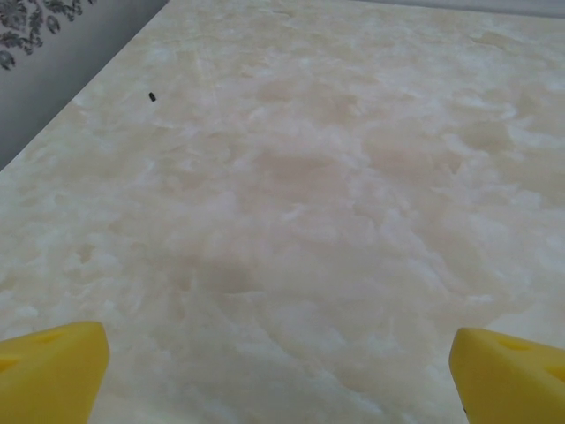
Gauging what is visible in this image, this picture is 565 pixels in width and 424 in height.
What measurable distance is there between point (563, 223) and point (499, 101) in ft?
0.39

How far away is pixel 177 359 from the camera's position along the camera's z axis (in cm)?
18.1

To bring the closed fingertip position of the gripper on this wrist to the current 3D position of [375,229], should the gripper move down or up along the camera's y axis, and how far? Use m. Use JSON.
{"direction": "up", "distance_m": 0.025}

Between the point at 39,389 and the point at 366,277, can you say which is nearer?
the point at 39,389

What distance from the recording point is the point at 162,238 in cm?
22.4

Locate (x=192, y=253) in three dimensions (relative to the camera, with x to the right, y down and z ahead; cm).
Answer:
(-5.2, 2.4, 21.7)

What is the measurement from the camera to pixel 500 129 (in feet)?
0.86

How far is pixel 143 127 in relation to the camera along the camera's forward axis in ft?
0.94

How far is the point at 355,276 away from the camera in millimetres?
202

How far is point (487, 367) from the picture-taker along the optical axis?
0.256ft

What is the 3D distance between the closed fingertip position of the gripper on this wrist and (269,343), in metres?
0.10

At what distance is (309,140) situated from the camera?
267 mm

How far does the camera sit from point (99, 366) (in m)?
0.09

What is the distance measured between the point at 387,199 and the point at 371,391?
119 millimetres

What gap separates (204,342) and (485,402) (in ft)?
0.46

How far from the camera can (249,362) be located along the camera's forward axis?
0.584ft

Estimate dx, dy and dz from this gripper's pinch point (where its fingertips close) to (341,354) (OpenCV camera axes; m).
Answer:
(0.032, 0.037, 0.084)

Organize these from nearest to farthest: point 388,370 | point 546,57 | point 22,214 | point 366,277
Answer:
point 388,370
point 366,277
point 22,214
point 546,57

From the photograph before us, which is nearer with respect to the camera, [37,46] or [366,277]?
[366,277]

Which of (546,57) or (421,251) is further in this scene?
(546,57)

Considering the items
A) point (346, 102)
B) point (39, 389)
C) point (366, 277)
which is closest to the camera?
point (39, 389)

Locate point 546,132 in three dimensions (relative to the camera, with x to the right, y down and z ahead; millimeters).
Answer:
(204, -62, 259)

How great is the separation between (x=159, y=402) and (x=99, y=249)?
104mm

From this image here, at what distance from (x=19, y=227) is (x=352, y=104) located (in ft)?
0.87

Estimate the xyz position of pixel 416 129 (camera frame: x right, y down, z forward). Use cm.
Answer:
(10.8, -6.6, 26.8)

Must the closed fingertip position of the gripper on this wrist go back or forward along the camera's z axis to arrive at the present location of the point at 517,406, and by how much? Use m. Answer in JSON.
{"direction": "back", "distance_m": 0.025}

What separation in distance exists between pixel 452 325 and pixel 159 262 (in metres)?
0.17
